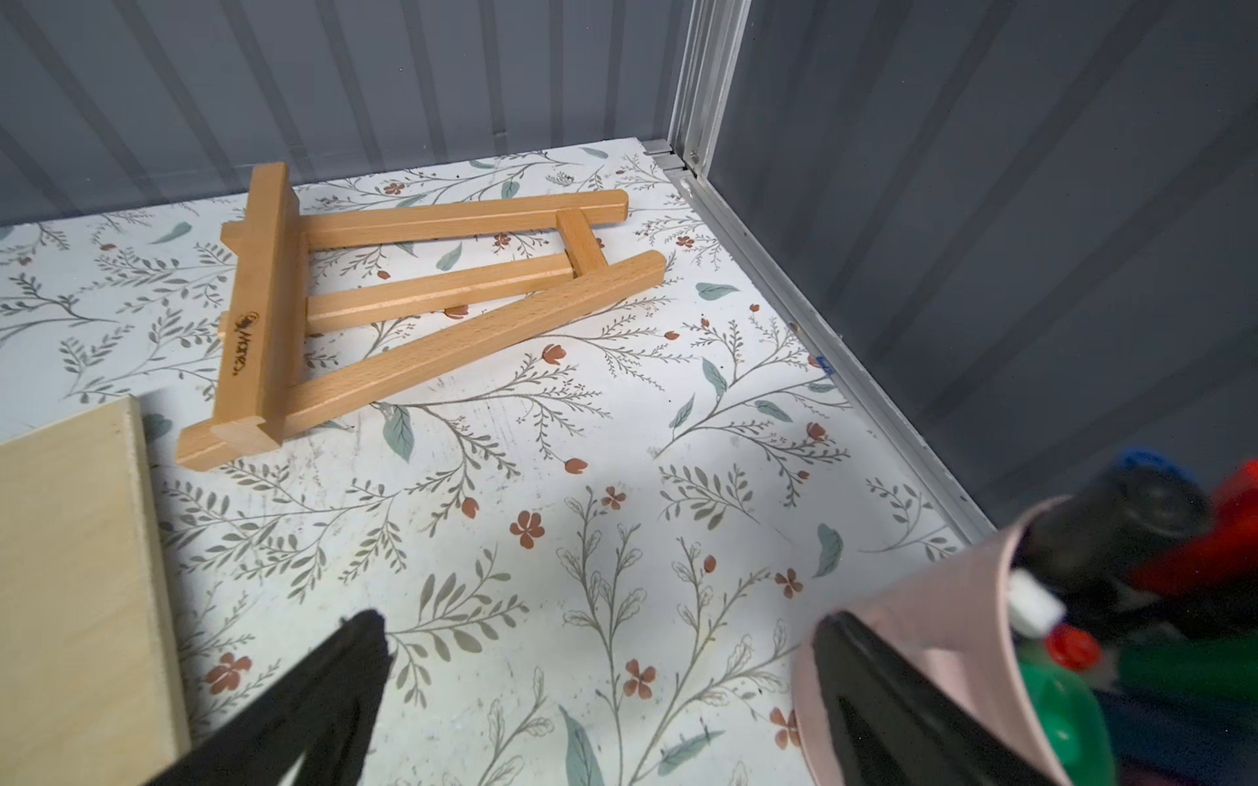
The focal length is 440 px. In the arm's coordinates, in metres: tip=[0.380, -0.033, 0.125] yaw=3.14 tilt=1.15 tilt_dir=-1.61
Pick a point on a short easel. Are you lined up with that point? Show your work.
Short easel: pixel (422, 293)
Going straight down, the gripper lands at: (590, 701)
Gap right in the image ≈ -0.115 m
Gap up in the image ≈ 0.201 m
Image right, in the arm's axes = (cos(yaw), sin(yaw)) = (cos(3.14), sin(3.14)) = (-1.000, 0.002)
Image up, in the arm's axes = (-sin(yaw), cos(yaw)) = (-0.002, -1.000)
Move = gap right × image right + gap up × image up = -0.115 × (-1.000, 0.002) + 0.201 × (-0.002, -1.000) = (0.115, -0.201) m
New position = tip + move = (0.380, -0.033) + (0.115, -0.201) = (0.495, -0.234) m
Distance to move = √(0.115² + (-0.201)²) = 0.232 m
Lined up (within 0.02 m)? 0.232 ≥ 0.02, so no
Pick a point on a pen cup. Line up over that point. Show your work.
Pen cup: pixel (952, 647)
Going straight down, the gripper lands at: (590, 701)
Gap right in the image ≈ 0.088 m
Gap up in the image ≈ 0.002 m
Image right, in the arm's axes = (cos(yaw), sin(yaw)) = (cos(3.14), sin(3.14)) = (-1.000, 0.002)
Image up, in the arm's axes = (-sin(yaw), cos(yaw)) = (-0.002, -1.000)
Move = gap right × image right + gap up × image up = 0.088 × (-1.000, 0.002) + 0.002 × (-0.002, -1.000) = (-0.088, -0.002) m
New position = tip + move = (0.380, -0.033) + (-0.088, -0.002) = (0.292, -0.035) m
Distance to move = √((-0.088)² + (-0.002)²) = 0.088 m
Lined up before the move (within 0.02 m)? 0.088 ≥ 0.02, so no
